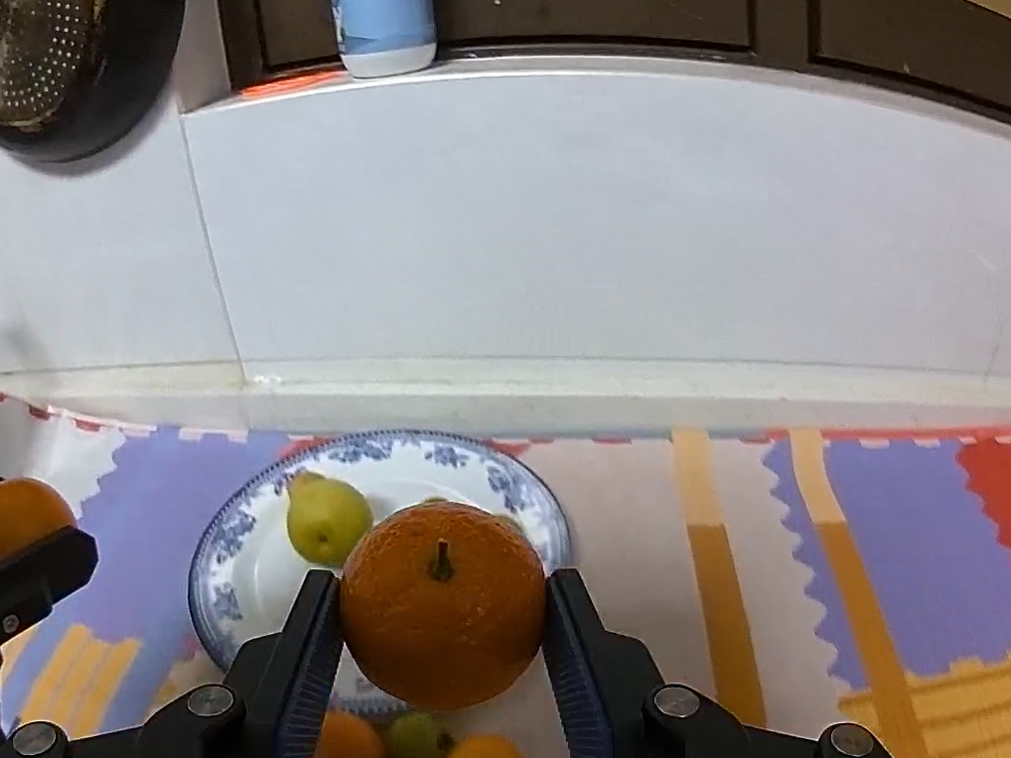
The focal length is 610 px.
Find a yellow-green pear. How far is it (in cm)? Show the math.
Location: (324, 517)
Endpoints: (295, 550), (346, 482)
Span in pixels = sqrt((346 - 295)^2 + (550 - 482)^2) = 85 px
True span ≈ 4.8 cm
Distance from the camera = focal length * true span / span in pixels = 610 * 4.8 / 85 = 34.4 cm
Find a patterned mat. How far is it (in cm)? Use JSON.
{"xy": [880, 532], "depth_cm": 31.2}
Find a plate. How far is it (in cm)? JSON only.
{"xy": [215, 582], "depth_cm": 32.6}
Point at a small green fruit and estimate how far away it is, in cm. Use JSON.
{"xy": [419, 743], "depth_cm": 22.9}
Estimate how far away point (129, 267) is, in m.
0.40
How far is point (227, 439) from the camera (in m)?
0.45
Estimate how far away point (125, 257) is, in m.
0.40
